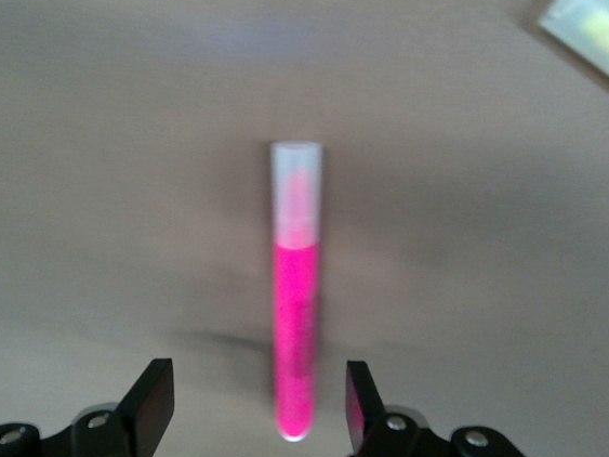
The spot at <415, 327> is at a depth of 17 centimetres.
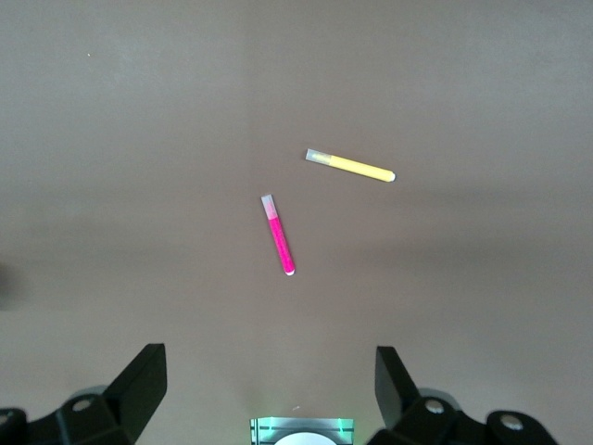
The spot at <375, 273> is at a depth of 57 centimetres.
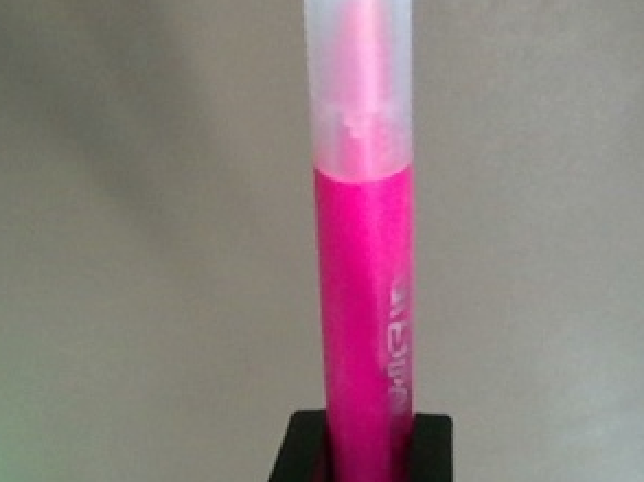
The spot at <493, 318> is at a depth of 44 centimetres.
